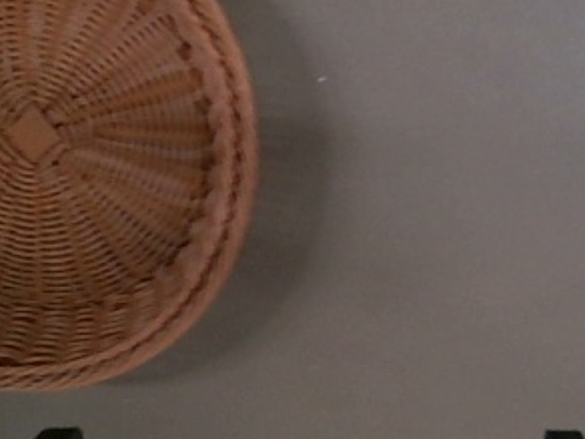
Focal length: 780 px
Question: How far into the scene is the surface at <339, 215>, counting from the camera? No need to be exact.
Answer: 470 millimeters or so.

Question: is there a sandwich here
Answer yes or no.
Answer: No

Question: From the camera, how far is the basket at <13, 127>? No need to be exact.
Answer: Around 482 millimeters.

